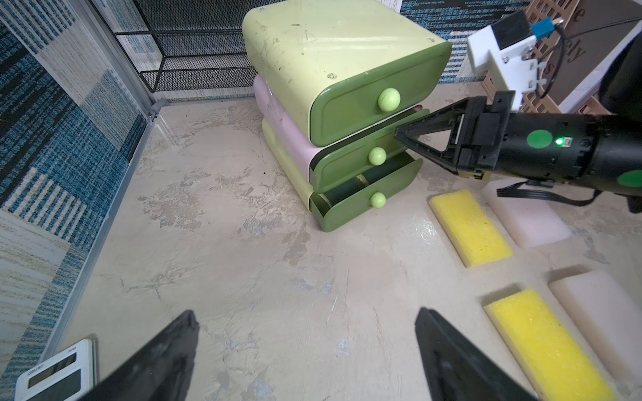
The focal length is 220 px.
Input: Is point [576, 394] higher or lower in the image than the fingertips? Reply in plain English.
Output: In the image, point [576, 394] appears lower than the fingertips.
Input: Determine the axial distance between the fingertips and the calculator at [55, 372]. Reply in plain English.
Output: In the pointing direction, the distance still to close between the jaws and the calculator at [55, 372] is 0.088 m.
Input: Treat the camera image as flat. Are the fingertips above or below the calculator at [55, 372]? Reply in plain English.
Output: In the camera image, the fingertips are above the calculator at [55, 372].
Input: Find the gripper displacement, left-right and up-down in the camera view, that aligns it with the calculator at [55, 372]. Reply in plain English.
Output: The in-plane displacement between the gripper axis and the calculator at [55, 372] amounts to 0.308 m left and 0.213 m down.
